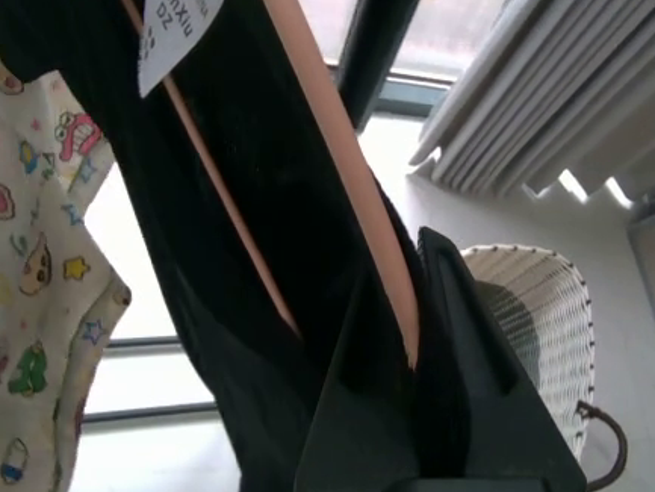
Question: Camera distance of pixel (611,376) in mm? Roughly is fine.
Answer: 1233 millimeters

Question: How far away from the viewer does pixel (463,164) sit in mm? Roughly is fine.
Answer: 1245 millimeters

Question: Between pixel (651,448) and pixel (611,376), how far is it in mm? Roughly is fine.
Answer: 202 millimeters

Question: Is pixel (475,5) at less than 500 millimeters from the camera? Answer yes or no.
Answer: no

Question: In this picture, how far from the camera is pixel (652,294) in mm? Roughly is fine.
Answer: 1351 millimeters

